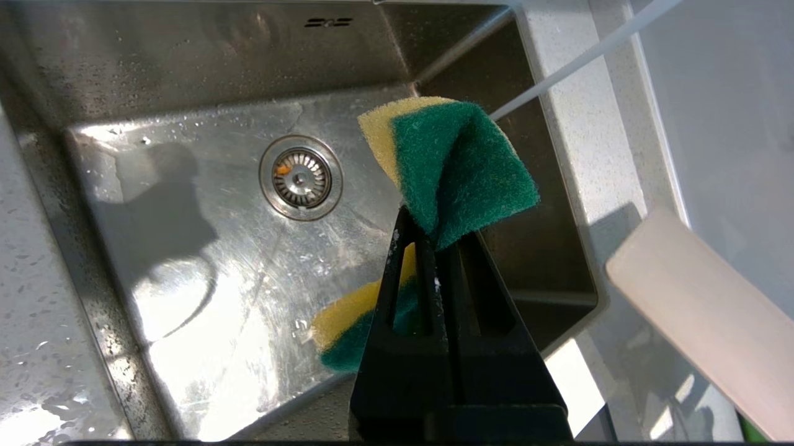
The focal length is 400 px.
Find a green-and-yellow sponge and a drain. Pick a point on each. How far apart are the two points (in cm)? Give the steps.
Green-and-yellow sponge: at (450, 163), depth: about 11.2 cm
Drain: at (299, 166), depth: about 55.1 cm
Offset across the image: about 16.4 cm
Depth offset = 55.1 - 11.2 = 43.9 cm
Total distance = sqrt(offset across the image^2 + depth offset^2) = sqrt(16.4^2 + 43.9^2) = 46.9 cm
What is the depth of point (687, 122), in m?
0.50
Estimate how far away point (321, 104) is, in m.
0.57
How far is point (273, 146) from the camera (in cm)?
53.4
